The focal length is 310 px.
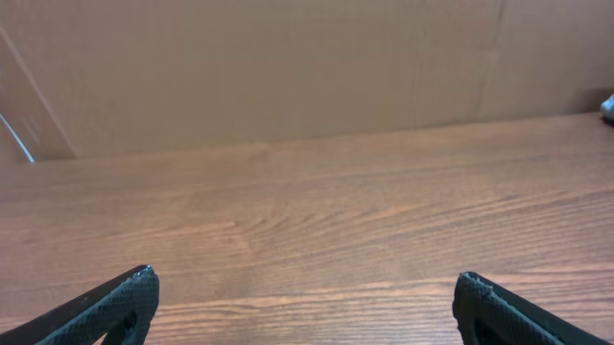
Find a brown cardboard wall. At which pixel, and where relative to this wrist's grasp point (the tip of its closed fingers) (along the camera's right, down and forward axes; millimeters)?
(287, 66), offset (-35, -219, 446)

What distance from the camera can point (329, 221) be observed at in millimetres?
385

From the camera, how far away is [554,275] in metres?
0.29

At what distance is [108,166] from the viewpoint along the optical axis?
0.57m

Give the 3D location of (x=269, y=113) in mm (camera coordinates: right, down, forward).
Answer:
(-73, -112, 587)

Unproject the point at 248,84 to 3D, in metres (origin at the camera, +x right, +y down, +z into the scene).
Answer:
(-0.105, -0.157, 0.554)

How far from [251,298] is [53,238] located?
0.969 ft

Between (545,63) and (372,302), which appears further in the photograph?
(545,63)

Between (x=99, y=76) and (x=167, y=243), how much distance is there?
1.145 feet

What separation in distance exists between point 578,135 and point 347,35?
43.8 cm

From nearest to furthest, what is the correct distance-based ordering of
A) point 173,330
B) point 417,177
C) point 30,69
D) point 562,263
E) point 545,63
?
point 173,330 → point 562,263 → point 417,177 → point 30,69 → point 545,63

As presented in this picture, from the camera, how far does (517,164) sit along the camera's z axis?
471 mm

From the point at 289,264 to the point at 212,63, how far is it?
1.232 ft

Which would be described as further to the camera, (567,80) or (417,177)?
(567,80)

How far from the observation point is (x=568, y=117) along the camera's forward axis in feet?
1.99

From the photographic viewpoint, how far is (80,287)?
321 millimetres

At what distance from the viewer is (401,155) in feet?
1.71

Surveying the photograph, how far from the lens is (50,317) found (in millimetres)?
62
